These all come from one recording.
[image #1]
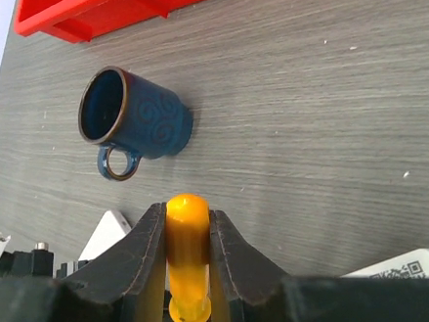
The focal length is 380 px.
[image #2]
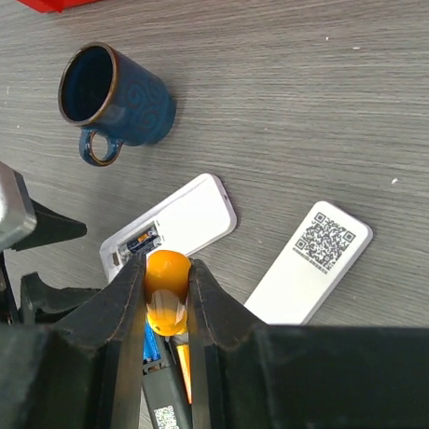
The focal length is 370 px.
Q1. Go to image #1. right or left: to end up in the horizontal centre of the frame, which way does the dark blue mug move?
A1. Right.

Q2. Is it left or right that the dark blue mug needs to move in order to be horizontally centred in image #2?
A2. Right.

